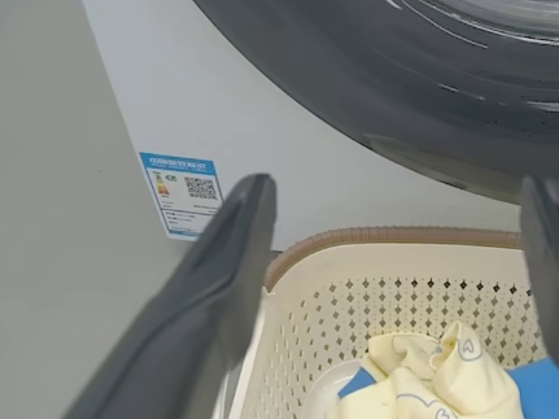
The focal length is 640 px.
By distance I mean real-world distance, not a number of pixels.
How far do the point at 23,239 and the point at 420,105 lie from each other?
476 mm

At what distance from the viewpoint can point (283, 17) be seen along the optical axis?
37.1 cm

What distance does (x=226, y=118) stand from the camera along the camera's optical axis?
493 mm

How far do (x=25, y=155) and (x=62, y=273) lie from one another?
19.3cm

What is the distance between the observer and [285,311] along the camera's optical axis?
18.41 inches

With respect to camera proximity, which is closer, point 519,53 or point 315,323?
point 519,53

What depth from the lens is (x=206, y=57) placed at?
0.45 meters

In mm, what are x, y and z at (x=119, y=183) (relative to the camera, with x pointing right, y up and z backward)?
(-172, 31, -736)

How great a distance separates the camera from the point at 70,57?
3.014 ft

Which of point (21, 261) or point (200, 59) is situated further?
point (21, 261)

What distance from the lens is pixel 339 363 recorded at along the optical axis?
534 millimetres

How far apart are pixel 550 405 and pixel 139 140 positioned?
367 millimetres

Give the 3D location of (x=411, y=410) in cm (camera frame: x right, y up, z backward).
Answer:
(8.2, -12.4, -41.0)

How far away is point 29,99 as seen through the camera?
0.86 metres

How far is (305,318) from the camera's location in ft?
1.62

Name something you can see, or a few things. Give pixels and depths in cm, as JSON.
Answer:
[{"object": "basket", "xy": [397, 235], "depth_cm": 46.1}, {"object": "blue label", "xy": [183, 192], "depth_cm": 57.6}]

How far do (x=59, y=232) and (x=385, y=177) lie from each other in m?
0.37

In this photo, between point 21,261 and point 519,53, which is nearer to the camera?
point 519,53
